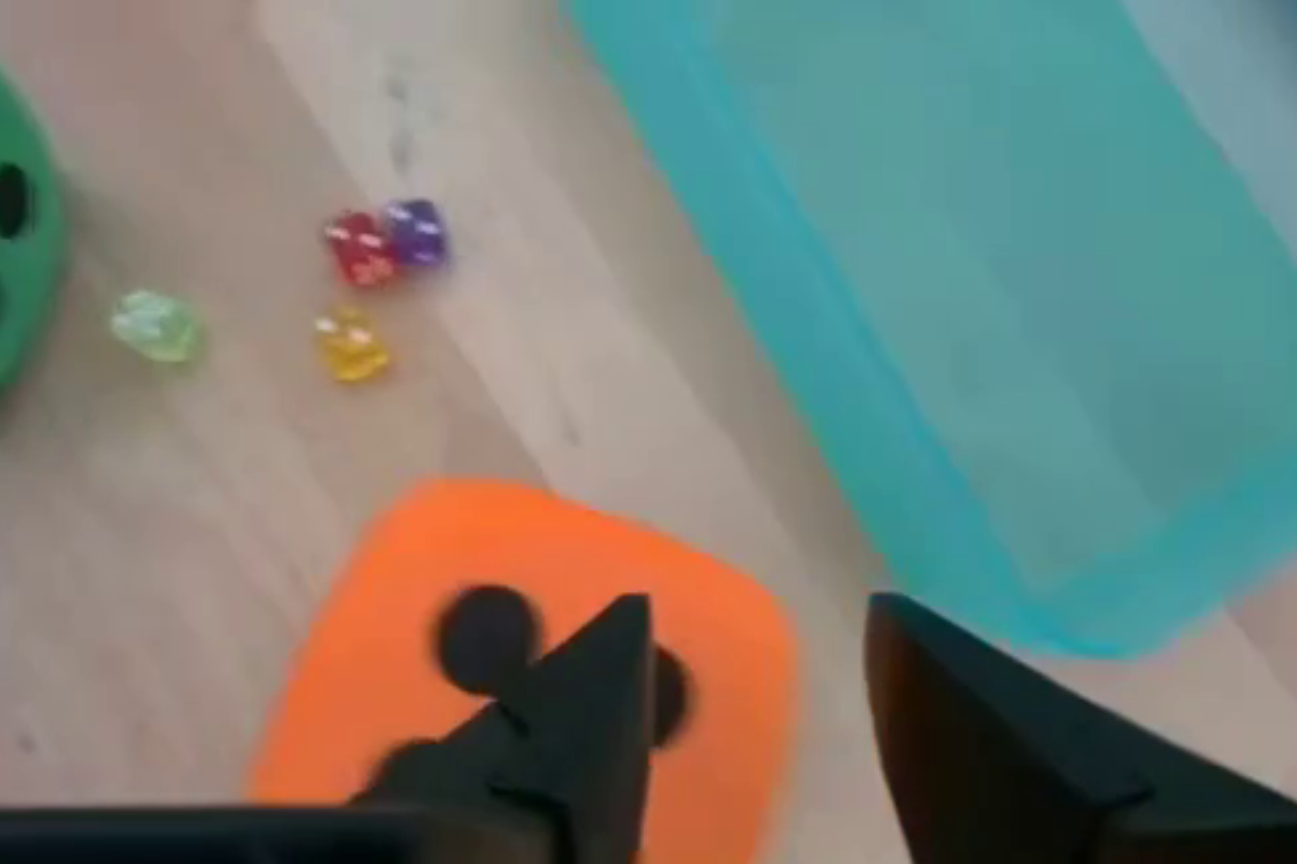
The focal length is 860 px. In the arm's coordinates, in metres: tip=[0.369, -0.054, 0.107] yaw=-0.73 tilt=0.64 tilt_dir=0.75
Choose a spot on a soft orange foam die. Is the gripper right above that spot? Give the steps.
Soft orange foam die: at (578, 564)
Spot straight below the gripper: (723, 651)
Gap right in the image ~ -0.025 m
Gap up in the image ~ 0.014 m
Image right, in the arm's axes = (cos(yaw), sin(yaw)) = (cos(-0.73), sin(-0.73)) = (0.745, -0.667)
Image up, in the arm's axes = (-sin(yaw), cos(yaw)) = (0.667, 0.745)
Move = gap right * image right + gap up * image up = -0.025 * (0.745, -0.667) + 0.014 * (0.667, 0.745) = (-0.009, 0.027) m
Goal = tip + move = (0.369, -0.054) + (-0.009, 0.027) = (0.360, -0.027) m
Distance to move = sqrt((-0.009)**2 + 0.027**2) = 0.028 m
Lined up (within 0.02 m)? 0.028 >= 0.02, so no
